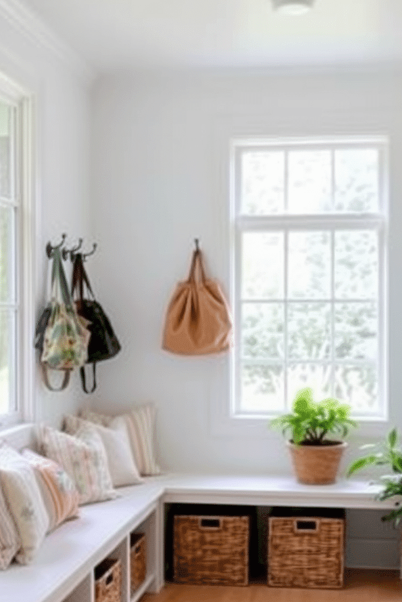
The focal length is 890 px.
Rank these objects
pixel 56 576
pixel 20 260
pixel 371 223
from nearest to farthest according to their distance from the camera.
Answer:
pixel 56 576
pixel 20 260
pixel 371 223

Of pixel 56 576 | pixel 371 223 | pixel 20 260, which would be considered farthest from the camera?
pixel 371 223

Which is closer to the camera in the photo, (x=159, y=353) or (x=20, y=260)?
(x=20, y=260)

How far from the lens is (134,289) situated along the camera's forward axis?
451cm

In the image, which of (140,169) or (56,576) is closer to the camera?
(56,576)

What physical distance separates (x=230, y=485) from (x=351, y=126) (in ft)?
5.95

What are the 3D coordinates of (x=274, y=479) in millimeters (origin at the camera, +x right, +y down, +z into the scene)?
(356, 860, 4223)

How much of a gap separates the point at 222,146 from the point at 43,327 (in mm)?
1372

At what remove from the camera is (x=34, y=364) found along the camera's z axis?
3650 mm

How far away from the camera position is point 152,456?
4.31 metres

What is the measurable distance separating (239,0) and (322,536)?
2.30 meters

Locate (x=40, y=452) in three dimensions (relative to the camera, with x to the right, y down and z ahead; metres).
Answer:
(-0.66, 0.62, 3.60)

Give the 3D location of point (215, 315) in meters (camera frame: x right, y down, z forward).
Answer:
(0.07, 0.07, 4.30)

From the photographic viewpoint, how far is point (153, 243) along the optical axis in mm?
4493

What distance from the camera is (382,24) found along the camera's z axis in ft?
12.1

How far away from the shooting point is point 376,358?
437cm

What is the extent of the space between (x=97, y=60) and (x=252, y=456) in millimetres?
2036

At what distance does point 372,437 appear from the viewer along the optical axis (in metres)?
4.26

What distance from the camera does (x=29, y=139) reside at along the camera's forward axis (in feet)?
12.1

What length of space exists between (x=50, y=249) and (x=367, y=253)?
5.15 ft

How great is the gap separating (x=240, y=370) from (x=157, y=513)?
0.90 meters

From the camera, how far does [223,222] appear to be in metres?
4.43
